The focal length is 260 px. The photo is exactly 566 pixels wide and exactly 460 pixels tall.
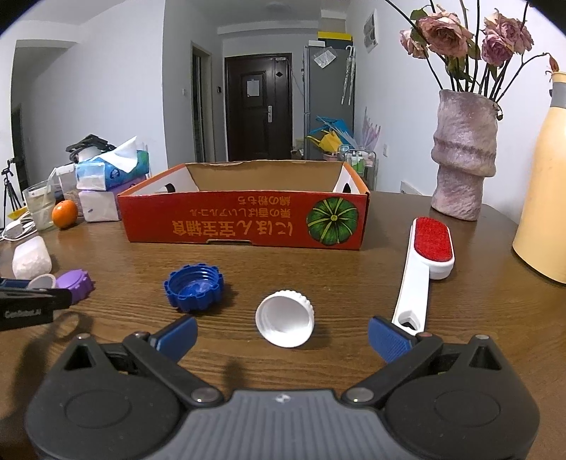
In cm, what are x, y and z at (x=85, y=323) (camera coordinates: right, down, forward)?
(-18.9, 6.5, 19.2)

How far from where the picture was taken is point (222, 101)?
396.0 cm

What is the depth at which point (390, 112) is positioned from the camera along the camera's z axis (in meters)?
1.451

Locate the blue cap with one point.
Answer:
(194, 287)

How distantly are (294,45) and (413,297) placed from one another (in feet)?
15.791

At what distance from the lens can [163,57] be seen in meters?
1.919

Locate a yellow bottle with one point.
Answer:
(541, 198)

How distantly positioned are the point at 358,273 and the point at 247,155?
15.254 ft

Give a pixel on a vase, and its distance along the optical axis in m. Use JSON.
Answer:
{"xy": [463, 156], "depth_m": 0.356}

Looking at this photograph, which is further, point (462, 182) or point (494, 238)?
point (462, 182)

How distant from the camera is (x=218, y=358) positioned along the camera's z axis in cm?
17.4

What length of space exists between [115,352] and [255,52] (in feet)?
16.178

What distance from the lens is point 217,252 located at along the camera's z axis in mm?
311

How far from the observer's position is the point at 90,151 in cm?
43.1

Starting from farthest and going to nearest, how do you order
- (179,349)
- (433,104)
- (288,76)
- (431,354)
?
(288,76) → (433,104) → (179,349) → (431,354)

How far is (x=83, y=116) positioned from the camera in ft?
6.960

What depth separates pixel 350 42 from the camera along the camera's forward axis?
217.7 cm

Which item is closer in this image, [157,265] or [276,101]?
[157,265]

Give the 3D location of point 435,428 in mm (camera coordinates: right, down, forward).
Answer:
(32, 36, 39)

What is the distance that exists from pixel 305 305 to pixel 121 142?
310.0cm

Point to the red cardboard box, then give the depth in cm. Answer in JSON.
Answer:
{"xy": [244, 226], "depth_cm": 30.8}

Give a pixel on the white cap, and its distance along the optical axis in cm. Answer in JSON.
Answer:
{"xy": [285, 318], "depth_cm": 18.2}
